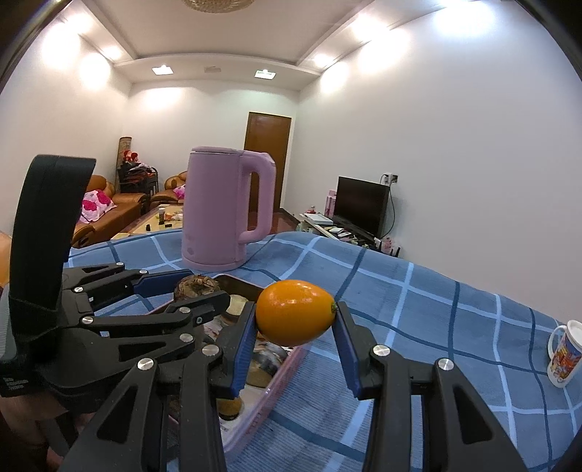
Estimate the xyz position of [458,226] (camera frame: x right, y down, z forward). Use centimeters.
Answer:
(106.7, -15.8, 115.5)

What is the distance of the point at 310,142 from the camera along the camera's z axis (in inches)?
132.65

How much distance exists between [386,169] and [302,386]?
2.010 metres

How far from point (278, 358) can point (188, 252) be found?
0.301 m

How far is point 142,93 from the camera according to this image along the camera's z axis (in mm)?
2858

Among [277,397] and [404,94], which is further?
[404,94]

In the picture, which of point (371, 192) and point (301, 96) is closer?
point (371, 192)

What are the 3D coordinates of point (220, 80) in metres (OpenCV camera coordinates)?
(-1.470, -3.389, 3.314)

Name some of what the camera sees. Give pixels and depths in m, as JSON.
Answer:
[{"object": "oval orange fruit", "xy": [295, 313], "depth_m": 0.098}]

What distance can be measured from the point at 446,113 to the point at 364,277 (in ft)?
5.215

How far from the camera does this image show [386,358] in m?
0.069

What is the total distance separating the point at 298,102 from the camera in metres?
3.928

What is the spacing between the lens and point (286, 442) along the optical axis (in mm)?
135

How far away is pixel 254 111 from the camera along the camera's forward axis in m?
3.777

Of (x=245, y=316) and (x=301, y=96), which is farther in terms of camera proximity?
(x=301, y=96)

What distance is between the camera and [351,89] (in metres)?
2.192

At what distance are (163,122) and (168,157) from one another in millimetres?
743

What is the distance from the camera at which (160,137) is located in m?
3.354
